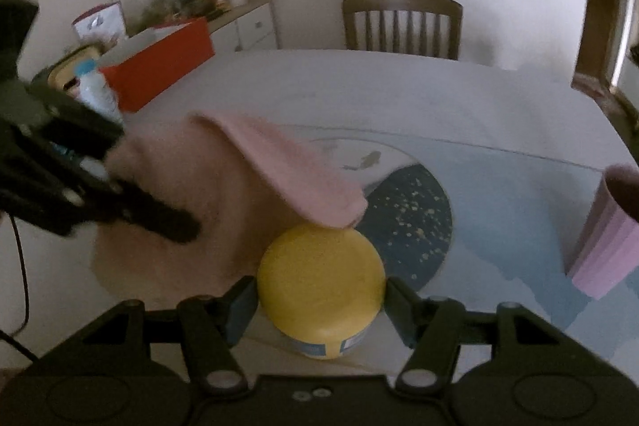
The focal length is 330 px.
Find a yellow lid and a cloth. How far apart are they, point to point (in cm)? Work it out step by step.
Yellow lid: at (321, 279), depth ~ 13.1 cm
Cloth: at (242, 174), depth ~ 14.6 cm
Gap in the image plane ~ 5.6 cm
Depth gap = 14.6 - 13.1 = 1.5 cm
Total distance = sqrt(gap in the image plane**2 + depth gap**2) = sqrt(5.6**2 + 1.5**2) = 5.8 cm
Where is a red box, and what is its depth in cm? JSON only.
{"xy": [148, 62], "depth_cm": 56.0}
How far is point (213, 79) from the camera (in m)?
0.627
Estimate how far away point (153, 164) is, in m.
0.126
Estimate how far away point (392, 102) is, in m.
0.477
